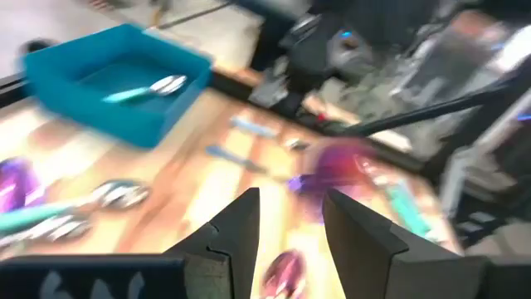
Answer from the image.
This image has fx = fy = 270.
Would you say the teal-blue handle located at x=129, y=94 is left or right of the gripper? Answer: Left
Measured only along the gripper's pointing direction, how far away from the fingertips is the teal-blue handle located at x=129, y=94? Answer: ~34.8 cm
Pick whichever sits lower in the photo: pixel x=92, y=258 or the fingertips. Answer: Pixel x=92, y=258
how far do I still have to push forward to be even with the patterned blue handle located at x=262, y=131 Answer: ~40.8 cm
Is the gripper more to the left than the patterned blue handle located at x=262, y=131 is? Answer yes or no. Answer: No
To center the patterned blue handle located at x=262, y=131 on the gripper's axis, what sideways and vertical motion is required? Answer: Left: 2.2 cm; down: 8.6 cm
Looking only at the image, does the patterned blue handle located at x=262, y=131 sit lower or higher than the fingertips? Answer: Higher
